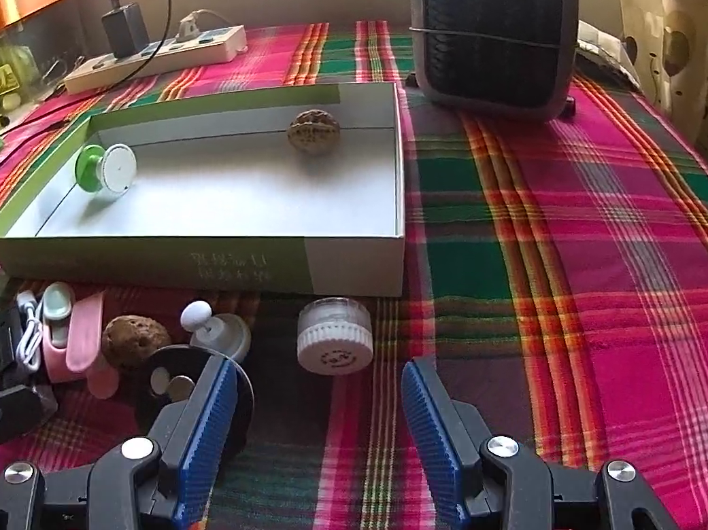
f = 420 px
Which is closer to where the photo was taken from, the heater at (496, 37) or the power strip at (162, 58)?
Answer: the heater
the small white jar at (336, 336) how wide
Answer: approx. 2.6cm
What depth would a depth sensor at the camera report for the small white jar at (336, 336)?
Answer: approx. 13.7cm
